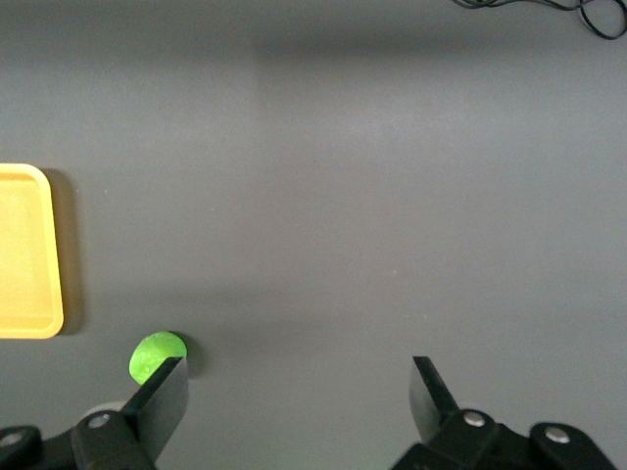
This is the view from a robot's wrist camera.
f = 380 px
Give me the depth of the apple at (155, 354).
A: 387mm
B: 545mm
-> B
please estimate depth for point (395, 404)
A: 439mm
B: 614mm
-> B
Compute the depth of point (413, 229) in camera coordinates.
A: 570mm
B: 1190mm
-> A
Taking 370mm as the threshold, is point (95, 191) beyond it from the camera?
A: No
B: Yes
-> B
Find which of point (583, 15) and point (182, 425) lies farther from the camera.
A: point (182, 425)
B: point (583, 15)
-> A
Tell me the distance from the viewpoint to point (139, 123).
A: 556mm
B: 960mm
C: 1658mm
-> A
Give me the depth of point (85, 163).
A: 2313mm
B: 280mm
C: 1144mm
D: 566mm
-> D
